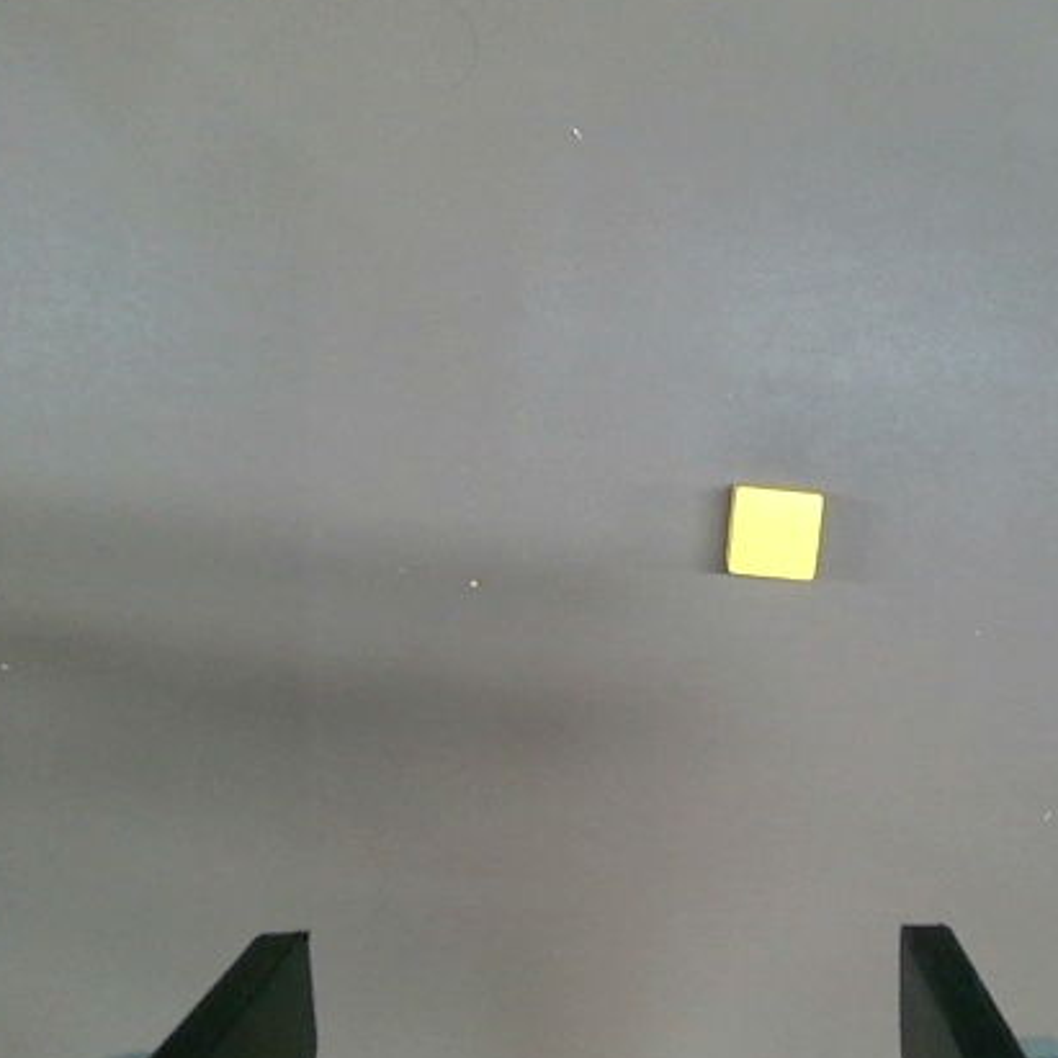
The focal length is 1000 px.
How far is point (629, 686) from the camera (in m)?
0.631
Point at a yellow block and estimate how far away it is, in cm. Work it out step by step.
Location: (773, 521)
Edges: (728, 528), (820, 537)
Apparent span = √((820 - 728)² + (537 - 528)²) = 92 px
Physical span ≈ 5.3 cm
Distance = focal length · physical span / apparent span = 1000 · 5.3 / 92 = 57.6 cm
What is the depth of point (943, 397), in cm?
59.9
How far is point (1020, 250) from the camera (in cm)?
58.5
